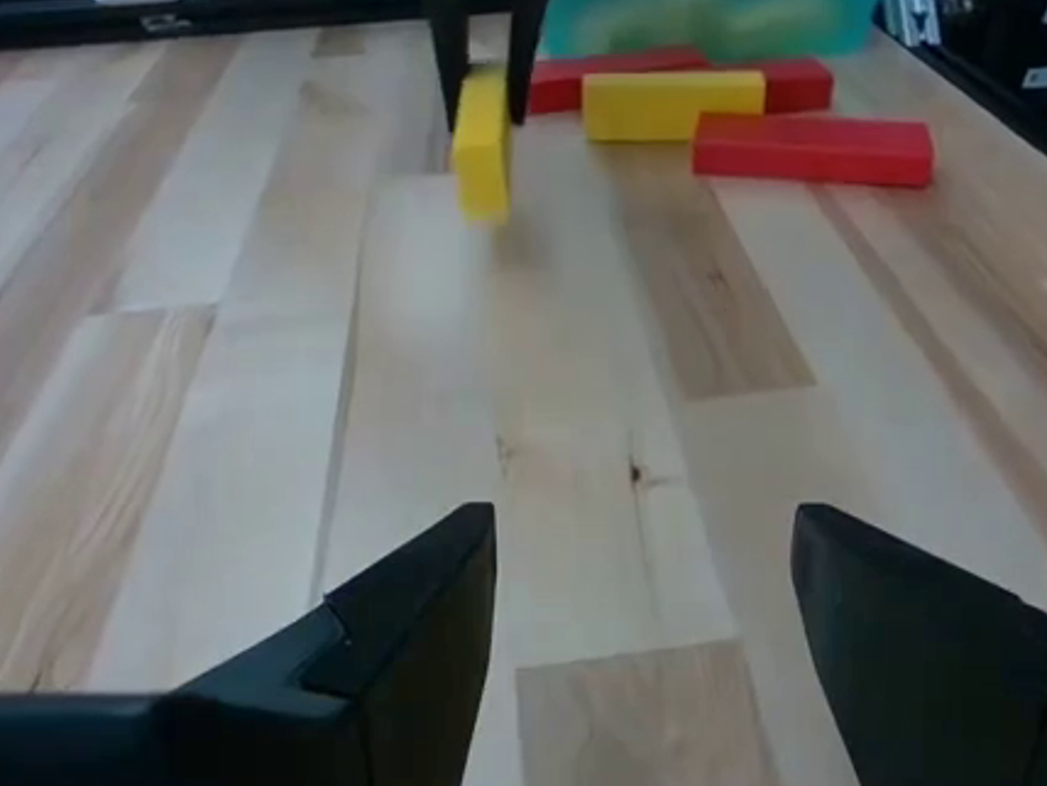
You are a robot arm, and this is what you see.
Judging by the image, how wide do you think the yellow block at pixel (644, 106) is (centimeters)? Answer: To fit around the yellow block at pixel (644, 106), the fingers should spread 2.7 cm.
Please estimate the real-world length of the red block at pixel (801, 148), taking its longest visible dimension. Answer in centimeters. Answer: A ruler laid along the red block at pixel (801, 148) would read about 8.8 cm.
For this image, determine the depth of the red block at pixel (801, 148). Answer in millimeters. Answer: The range from the camera to the red block at pixel (801, 148) is 302 mm.
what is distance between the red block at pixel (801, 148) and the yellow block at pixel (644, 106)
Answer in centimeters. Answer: The actual distance between the red block at pixel (801, 148) and the yellow block at pixel (644, 106) is close to 6.9 cm.
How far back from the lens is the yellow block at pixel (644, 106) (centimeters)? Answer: Along the camera's viewing axis, the yellow block at pixel (644, 106) is 33.1 cm out.
